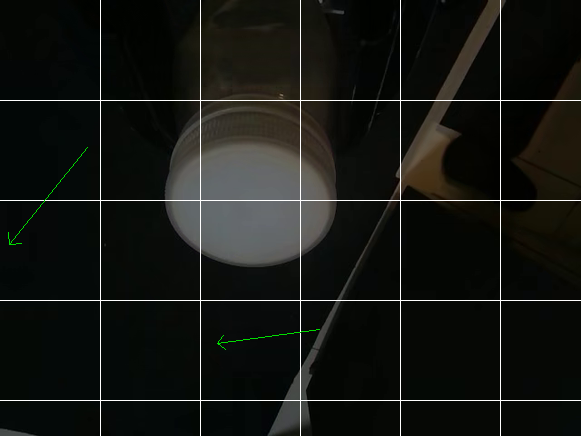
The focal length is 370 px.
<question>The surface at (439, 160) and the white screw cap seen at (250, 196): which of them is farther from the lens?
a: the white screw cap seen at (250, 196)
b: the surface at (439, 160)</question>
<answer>b</answer>
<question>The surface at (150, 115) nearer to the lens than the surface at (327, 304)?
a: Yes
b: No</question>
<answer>a</answer>
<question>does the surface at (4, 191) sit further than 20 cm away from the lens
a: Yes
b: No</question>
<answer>a</answer>
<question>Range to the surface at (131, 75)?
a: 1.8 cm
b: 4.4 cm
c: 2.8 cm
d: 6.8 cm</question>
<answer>d</answer>
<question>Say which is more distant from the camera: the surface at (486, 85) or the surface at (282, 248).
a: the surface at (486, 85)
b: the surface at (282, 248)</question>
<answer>a</answer>
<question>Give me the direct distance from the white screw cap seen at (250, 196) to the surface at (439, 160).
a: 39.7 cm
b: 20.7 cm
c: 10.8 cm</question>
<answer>a</answer>
